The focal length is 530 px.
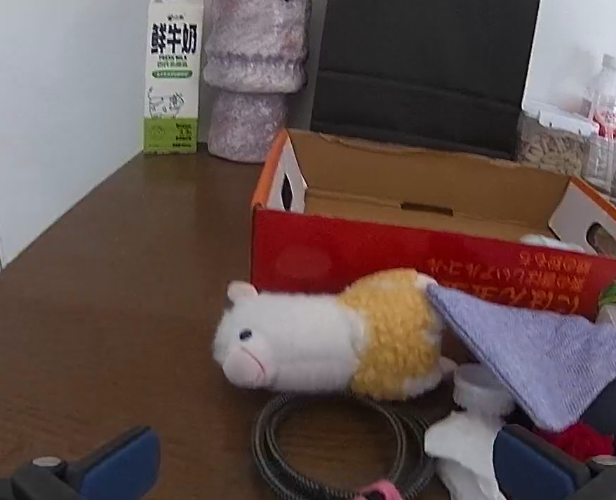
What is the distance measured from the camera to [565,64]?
673mm

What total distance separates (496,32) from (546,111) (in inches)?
5.08

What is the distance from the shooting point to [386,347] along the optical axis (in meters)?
0.25

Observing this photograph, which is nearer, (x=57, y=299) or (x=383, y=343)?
(x=383, y=343)

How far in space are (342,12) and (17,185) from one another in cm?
61.9

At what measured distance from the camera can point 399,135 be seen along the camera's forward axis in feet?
2.08

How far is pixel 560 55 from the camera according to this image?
66.8 centimetres

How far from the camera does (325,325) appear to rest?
0.25m

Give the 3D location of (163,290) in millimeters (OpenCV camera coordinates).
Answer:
(-105, 28, 370)

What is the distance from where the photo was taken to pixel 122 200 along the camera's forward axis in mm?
518

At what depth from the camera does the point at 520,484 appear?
108 millimetres

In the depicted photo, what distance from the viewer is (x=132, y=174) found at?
1.948 ft

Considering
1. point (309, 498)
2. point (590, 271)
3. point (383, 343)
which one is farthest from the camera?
point (590, 271)

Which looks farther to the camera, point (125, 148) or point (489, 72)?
point (125, 148)

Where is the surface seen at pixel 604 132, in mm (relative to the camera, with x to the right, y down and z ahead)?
(416, -176, 647)

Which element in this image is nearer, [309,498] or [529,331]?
[309,498]

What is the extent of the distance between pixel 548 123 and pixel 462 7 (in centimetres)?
18.0

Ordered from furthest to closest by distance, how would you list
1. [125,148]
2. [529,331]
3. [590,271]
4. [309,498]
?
[125,148], [590,271], [529,331], [309,498]

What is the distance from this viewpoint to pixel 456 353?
30.9 cm

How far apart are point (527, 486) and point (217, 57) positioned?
1.982 ft

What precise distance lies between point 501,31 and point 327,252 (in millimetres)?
407

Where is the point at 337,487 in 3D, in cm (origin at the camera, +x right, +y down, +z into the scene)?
(1.3, 11.0, 22.6)

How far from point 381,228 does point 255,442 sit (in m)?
0.16
